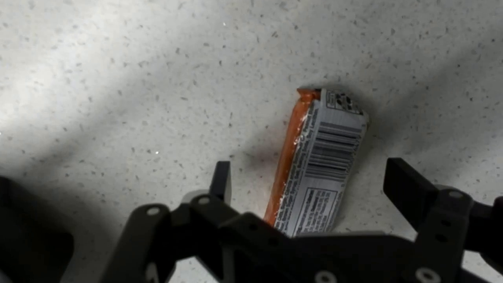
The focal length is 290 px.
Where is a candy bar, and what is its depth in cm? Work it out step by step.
Pixel: (324, 157)
Opposite edges: (281, 154), (350, 172)
Size in the image = sqrt((350 - 281)**2 + (172 - 154)**2) = 71 px
Physical size ~ 4.0 cm
Depth = focal length * physical size / size in the image = 290 * 4.0 / 71 = 16.3 cm
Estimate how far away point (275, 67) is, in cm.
16.5
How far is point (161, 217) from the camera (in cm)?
10.1
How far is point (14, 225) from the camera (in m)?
0.141
